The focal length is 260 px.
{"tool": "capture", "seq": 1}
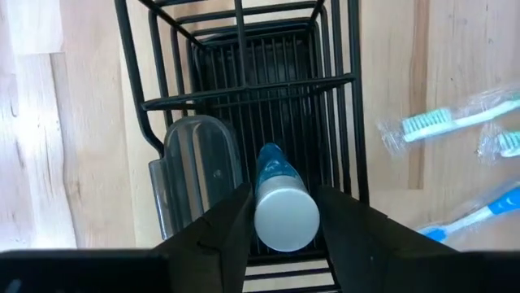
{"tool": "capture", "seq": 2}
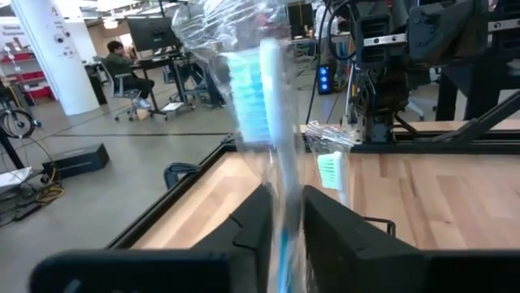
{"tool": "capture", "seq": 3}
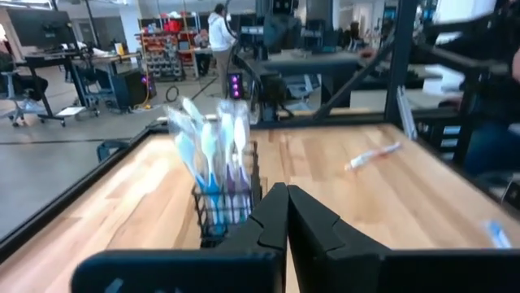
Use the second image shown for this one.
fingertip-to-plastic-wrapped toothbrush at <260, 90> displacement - left: 1.1 cm; up: 4.2 cm; forward: 0.2 cm
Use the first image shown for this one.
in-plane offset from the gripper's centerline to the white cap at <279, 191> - left: 0.4 cm; up: 1.0 cm
